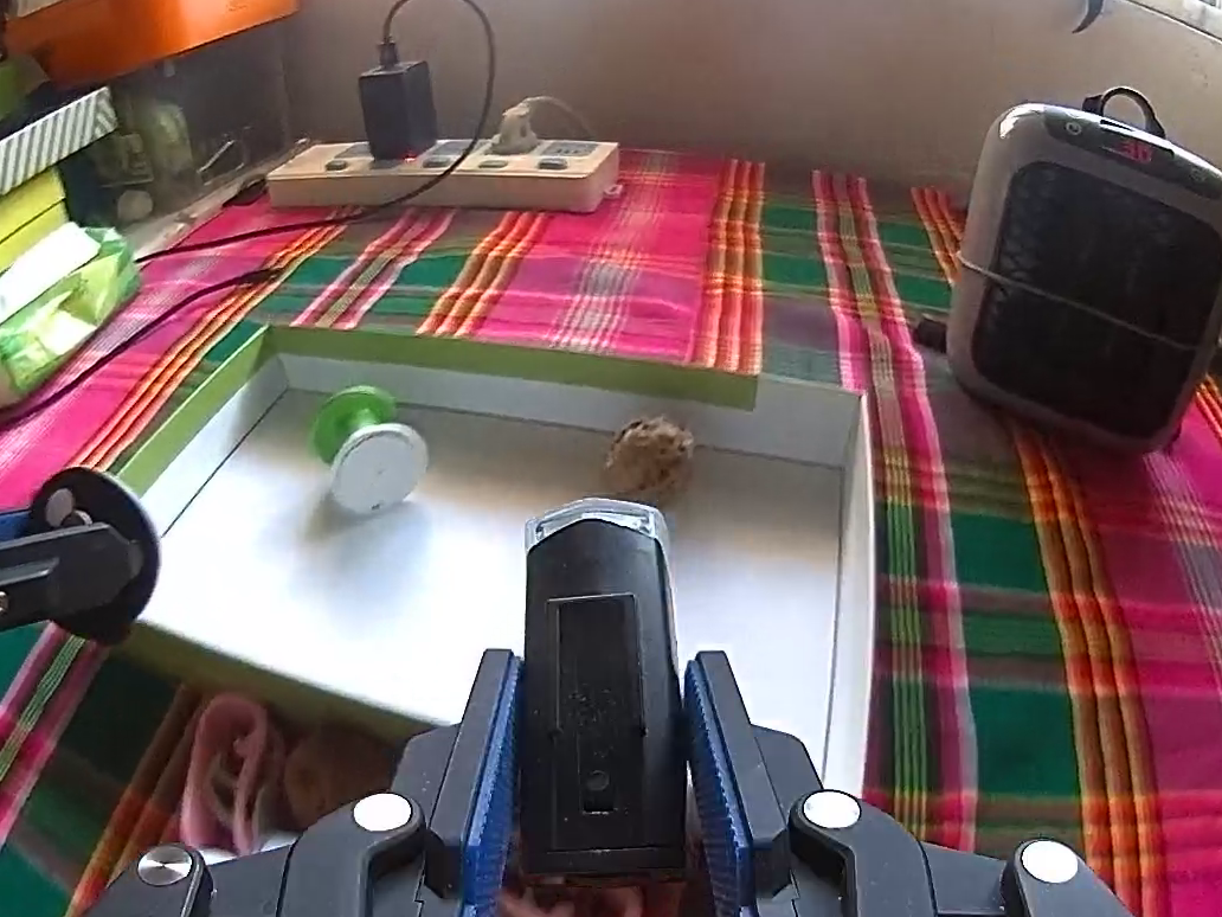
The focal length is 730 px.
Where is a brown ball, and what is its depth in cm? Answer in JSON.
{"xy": [650, 456], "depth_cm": 22.7}
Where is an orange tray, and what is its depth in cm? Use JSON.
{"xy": [117, 29], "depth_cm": 38.4}
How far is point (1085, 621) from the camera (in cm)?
20.2
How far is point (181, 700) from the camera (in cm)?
19.3
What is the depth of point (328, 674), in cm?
20.1
